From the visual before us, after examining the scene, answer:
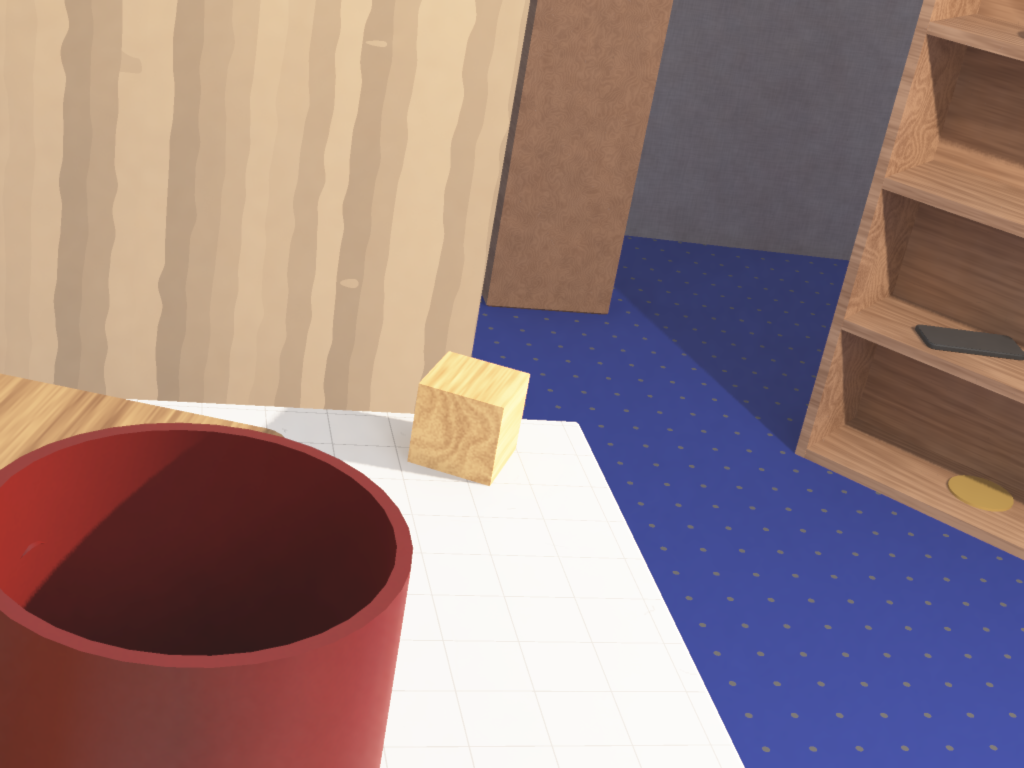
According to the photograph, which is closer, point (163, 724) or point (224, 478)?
point (163, 724)

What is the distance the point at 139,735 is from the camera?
0.225 m

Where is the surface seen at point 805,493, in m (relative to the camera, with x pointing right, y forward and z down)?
(0.404, 1.965, 0.151)

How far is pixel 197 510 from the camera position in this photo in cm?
29.4

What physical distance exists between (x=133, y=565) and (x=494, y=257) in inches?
80.75

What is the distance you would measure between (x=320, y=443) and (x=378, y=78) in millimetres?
279

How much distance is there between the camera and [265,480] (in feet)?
0.952

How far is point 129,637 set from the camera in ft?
0.994

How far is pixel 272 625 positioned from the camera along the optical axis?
11.97 inches

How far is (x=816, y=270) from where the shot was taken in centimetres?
280.2

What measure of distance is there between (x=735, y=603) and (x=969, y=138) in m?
0.751

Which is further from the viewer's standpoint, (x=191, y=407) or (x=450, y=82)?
(x=450, y=82)

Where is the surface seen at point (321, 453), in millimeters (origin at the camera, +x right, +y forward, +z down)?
(-38, 285, 14)

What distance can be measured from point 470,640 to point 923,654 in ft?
4.407

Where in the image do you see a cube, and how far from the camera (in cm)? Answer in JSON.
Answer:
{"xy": [467, 417], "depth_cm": 50.6}

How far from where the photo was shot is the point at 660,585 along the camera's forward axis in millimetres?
1699

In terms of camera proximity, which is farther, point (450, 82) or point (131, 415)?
point (450, 82)

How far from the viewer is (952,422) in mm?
2086
